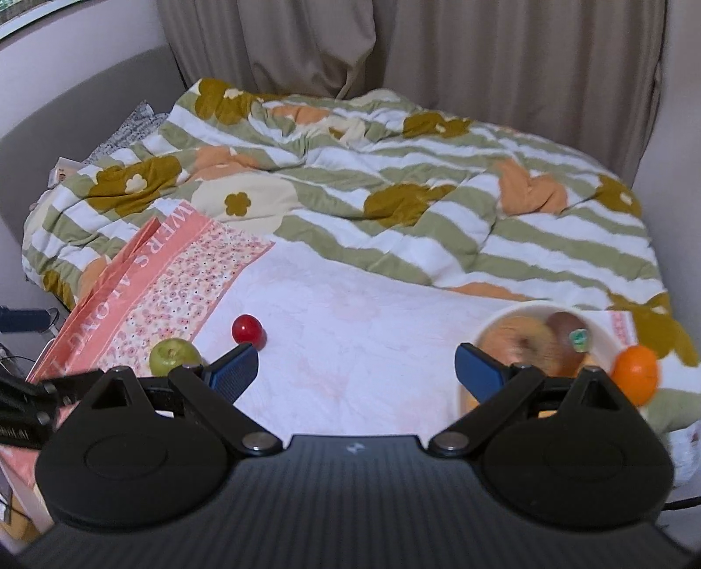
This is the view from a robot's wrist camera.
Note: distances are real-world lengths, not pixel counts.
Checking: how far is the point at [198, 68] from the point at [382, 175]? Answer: As the crow flies, the point at [198, 68] to the point at [382, 175] is 120 centimeters.
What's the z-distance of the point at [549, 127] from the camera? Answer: The point at [549, 127] lies at roughly 106 centimeters from the camera.
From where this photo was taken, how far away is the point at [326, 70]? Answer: The distance from the camera to the point at [326, 70] is 115 centimeters.
